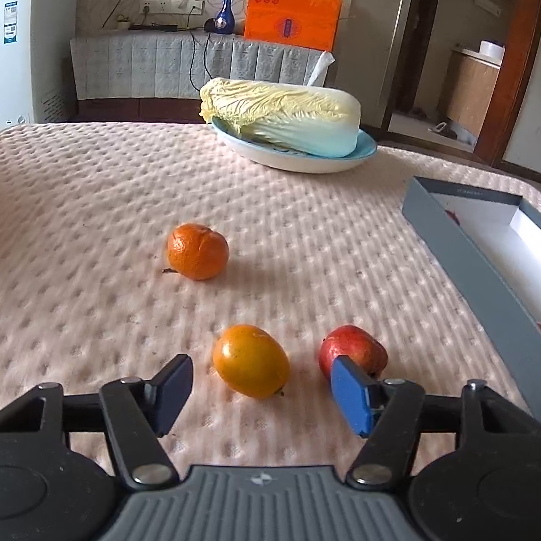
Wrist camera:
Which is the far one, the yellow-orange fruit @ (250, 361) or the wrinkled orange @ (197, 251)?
The wrinkled orange lies farther out.
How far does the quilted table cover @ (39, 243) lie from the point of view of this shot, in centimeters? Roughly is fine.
I'd estimate 25 centimeters.
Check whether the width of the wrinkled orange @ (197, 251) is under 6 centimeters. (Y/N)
Y.
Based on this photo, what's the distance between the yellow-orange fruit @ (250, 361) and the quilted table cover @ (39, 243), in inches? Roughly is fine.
My estimate is 8 inches.
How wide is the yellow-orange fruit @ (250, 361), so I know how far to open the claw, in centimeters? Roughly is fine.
The yellow-orange fruit @ (250, 361): about 4 centimeters.
